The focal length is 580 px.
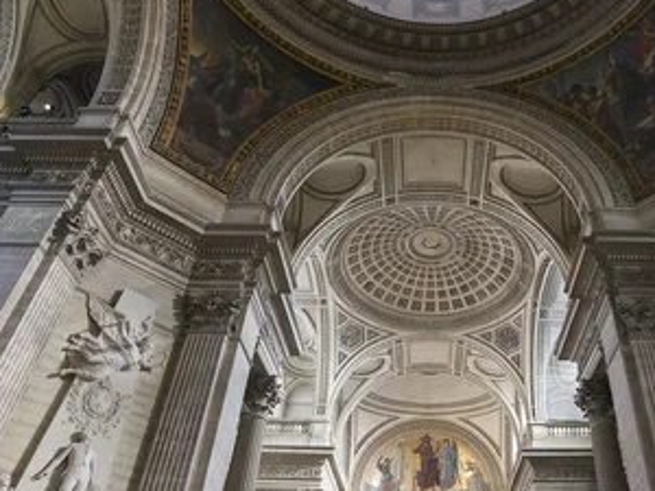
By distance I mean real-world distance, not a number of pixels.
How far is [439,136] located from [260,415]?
7082 mm

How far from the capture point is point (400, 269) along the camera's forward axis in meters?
18.3

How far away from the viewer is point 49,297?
27.6 ft

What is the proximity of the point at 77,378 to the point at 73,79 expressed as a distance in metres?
7.10

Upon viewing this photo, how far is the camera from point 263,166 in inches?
471

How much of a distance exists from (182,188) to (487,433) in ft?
57.6

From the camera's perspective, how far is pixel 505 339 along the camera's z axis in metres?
18.4

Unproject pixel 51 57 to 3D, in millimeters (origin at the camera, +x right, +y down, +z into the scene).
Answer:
(-5066, -3550, 12604)

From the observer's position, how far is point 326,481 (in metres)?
18.9

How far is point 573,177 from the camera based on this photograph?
10845 mm

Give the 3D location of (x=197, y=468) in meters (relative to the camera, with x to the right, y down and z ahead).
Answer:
(-1.69, 3.08, 8.38)

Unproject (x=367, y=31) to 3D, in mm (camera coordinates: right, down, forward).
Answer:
(981, -4576, 12775)

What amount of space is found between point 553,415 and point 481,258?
5877mm

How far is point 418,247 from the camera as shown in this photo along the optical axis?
17.6 metres

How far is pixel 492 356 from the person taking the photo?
18828mm

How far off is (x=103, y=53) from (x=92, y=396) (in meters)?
7.28

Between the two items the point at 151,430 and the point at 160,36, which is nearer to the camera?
the point at 151,430

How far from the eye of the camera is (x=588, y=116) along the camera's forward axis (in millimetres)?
11287

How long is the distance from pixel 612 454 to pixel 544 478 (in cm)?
708

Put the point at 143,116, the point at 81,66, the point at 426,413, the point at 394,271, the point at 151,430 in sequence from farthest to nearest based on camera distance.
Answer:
the point at 426,413
the point at 394,271
the point at 81,66
the point at 143,116
the point at 151,430

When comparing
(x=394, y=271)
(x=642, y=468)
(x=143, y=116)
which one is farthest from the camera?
(x=394, y=271)

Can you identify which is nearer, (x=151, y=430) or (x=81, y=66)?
(x=151, y=430)
